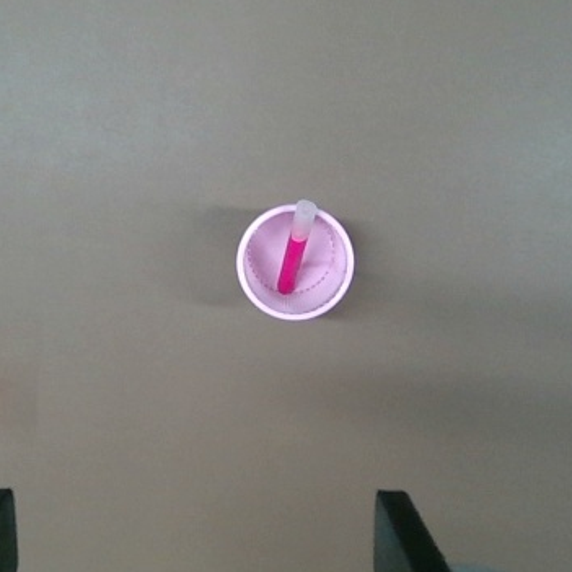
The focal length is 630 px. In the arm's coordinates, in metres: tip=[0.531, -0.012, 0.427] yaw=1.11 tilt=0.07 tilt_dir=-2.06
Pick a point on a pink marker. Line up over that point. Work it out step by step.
Pink marker: pixel (305, 212)
Going straight down, the gripper lands at: (256, 319)
Offset right in the image: about 0.042 m
Offset up in the image: about 0.095 m
Image right, in the arm's axes = (cos(yaw), sin(yaw)) = (cos(1.11), sin(1.11)) = (0.445, 0.896)
Image up, in the arm's axes = (-sin(yaw), cos(yaw)) = (-0.896, 0.445)
Move = offset right * image right + offset up * image up = 0.042 * (0.445, 0.896) + 0.095 * (-0.896, 0.445) = (-0.066, 0.080) m
New position = tip + move = (0.531, -0.012) + (-0.066, 0.080) = (0.465, 0.068) m
Length of the move = sqrt((-0.066)^2 + 0.080^2) = 0.104 m
Lined up before the move (within 0.02 m)? 0.104 >= 0.02, so no
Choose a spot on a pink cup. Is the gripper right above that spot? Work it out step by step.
Pink cup: pixel (326, 266)
Going straight down, the gripper lands at: (256, 319)
Offset right in the image: about 0.065 m
Offset up in the image: about 0.049 m
Image right, in the arm's axes = (cos(yaw), sin(yaw)) = (cos(1.11), sin(1.11)) = (0.445, 0.896)
Image up, in the arm's axes = (-sin(yaw), cos(yaw)) = (-0.896, 0.445)
Move = offset right * image right + offset up * image up = 0.065 * (0.445, 0.896) + 0.049 * (-0.896, 0.445) = (-0.015, 0.080) m
New position = tip + move = (0.531, -0.012) + (-0.015, 0.080) = (0.516, 0.068) m
Length of the move = sqrt((-0.015)^2 + 0.080^2) = 0.081 m
Lined up (within 0.02 m)? 0.081 >= 0.02, so no
